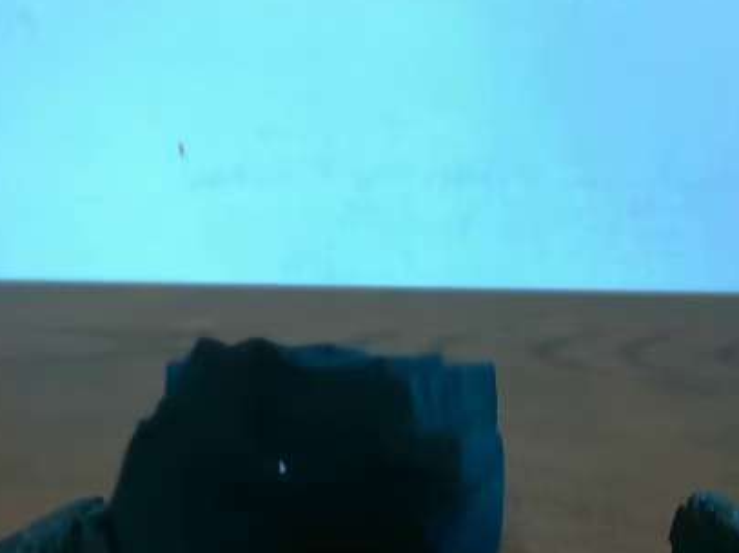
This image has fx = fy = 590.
offset fingertips→the black fabric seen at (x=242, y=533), gripper frame, all three axes
(in cm) Number only. Count right and up and forward as positive.
(-9.2, -19.8, +18.6)
